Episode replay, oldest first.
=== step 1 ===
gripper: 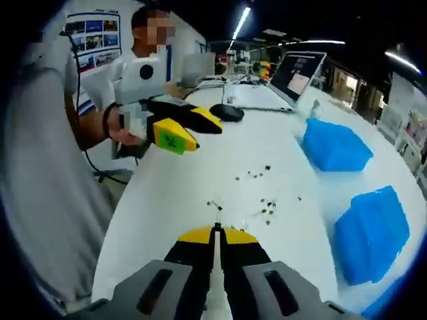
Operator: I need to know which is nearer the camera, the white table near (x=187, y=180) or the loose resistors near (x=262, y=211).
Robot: the loose resistors
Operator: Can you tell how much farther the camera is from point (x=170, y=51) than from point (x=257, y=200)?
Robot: 2348 millimetres
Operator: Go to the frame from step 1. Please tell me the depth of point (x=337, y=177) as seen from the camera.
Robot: 197 millimetres
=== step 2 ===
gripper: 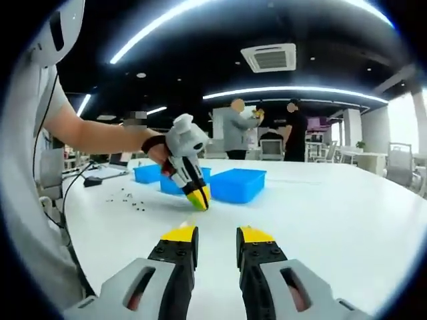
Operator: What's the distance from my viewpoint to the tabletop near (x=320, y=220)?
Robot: 199 millimetres
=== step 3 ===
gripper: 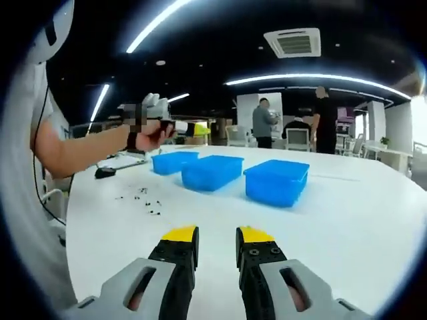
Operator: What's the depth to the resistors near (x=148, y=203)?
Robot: 258 millimetres
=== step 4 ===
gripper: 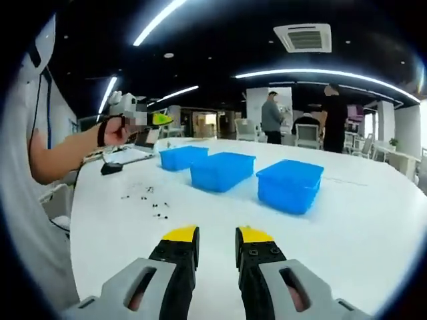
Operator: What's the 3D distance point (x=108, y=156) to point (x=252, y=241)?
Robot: 933 millimetres
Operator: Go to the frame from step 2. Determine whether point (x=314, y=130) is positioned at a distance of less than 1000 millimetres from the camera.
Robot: no
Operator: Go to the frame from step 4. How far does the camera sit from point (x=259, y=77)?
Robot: 3896 millimetres
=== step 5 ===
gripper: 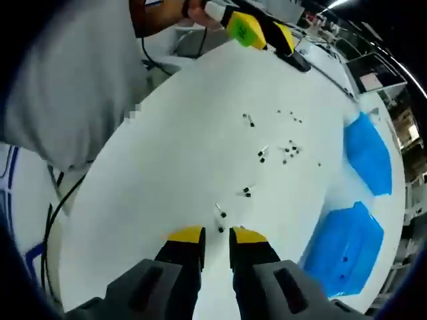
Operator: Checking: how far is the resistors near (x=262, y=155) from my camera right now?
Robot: 164 millimetres
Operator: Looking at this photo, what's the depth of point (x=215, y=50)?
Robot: 240 millimetres
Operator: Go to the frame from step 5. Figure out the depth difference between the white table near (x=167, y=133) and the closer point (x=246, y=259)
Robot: 101 millimetres
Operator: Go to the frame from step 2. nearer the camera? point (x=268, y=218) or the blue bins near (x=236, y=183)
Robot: point (x=268, y=218)
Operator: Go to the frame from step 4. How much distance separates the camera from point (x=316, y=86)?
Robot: 3447 millimetres
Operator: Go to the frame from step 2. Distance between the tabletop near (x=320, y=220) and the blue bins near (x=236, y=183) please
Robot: 206 millimetres
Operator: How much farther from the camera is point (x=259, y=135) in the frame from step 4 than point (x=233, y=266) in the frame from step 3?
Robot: 2419 millimetres
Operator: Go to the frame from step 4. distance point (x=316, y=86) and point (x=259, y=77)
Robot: 2076 millimetres
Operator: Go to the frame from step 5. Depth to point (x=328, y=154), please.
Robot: 175 millimetres
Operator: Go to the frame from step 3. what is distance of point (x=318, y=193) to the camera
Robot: 267 millimetres
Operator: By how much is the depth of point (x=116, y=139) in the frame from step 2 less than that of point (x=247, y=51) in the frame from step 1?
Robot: 3670 millimetres
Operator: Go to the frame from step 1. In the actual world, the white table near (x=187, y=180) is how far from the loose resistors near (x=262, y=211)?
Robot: 118 millimetres
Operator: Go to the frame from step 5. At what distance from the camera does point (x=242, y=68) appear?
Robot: 222 millimetres
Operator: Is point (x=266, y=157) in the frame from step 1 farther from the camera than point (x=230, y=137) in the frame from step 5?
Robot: yes
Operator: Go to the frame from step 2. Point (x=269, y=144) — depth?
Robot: 2558 millimetres
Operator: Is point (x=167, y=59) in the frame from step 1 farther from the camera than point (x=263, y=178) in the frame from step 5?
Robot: yes
